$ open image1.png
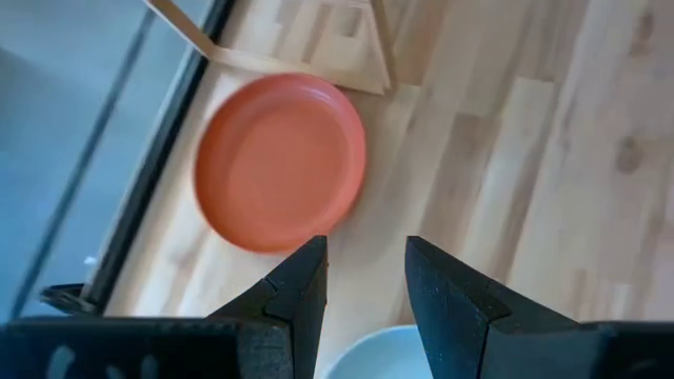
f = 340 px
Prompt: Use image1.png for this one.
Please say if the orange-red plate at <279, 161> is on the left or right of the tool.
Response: Left

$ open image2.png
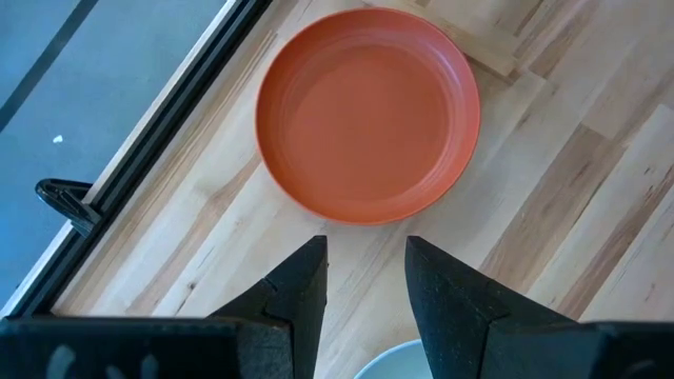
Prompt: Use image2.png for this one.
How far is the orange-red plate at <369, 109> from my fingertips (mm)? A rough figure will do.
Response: 236 mm

